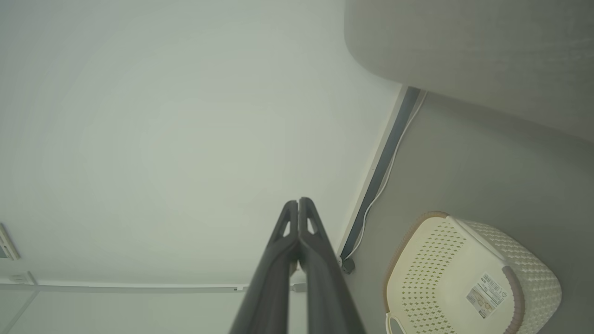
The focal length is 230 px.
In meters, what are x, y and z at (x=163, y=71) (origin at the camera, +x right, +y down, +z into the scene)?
(-0.335, -0.288, 0.570)

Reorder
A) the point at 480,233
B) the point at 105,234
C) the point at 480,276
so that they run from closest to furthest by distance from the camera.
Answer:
the point at 480,233 < the point at 480,276 < the point at 105,234

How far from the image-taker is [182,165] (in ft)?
2.27

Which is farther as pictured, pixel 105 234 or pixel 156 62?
pixel 105 234

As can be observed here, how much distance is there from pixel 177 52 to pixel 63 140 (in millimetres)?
393

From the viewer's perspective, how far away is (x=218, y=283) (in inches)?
37.03

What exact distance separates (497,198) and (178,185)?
2.701 feet

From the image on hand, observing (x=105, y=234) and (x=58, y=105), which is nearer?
(x=58, y=105)

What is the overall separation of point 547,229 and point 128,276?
1186 millimetres

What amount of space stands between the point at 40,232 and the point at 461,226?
115.9 centimetres

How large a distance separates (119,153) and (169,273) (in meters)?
0.49

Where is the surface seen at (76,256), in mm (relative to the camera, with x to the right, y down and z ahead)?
(-758, 245, 765)

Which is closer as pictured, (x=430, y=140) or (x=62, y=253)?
(x=430, y=140)

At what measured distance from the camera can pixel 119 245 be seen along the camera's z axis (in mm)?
775

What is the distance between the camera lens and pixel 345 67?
65.4 centimetres

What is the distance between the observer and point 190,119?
0.64 metres

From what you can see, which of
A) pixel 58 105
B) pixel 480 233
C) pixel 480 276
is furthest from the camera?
pixel 58 105

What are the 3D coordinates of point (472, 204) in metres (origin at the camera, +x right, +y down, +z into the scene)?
(0.395, 0.042, 0.505)

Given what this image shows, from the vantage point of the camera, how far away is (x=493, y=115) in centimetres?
47.6

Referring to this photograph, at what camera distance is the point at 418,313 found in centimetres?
54.7

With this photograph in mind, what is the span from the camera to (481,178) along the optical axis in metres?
0.49

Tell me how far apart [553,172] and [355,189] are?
1.761ft

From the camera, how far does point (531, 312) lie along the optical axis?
0.29 meters
